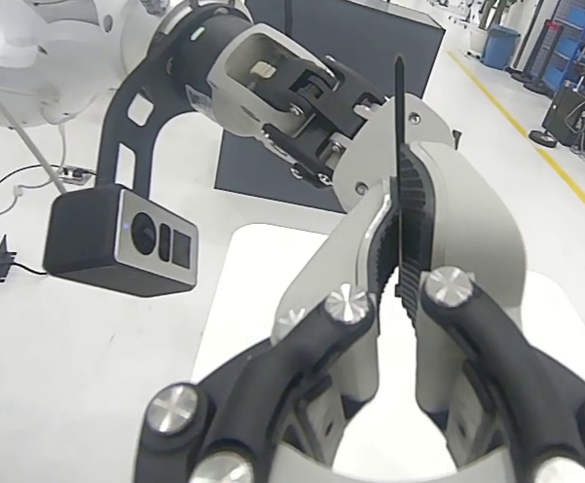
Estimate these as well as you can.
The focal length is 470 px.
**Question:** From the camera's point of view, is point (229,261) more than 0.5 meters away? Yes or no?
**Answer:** yes

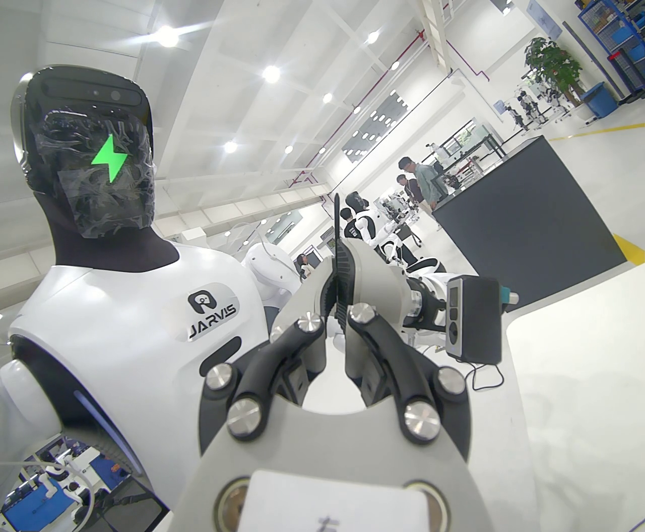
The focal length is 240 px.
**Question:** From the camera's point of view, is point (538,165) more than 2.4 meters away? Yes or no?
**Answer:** no

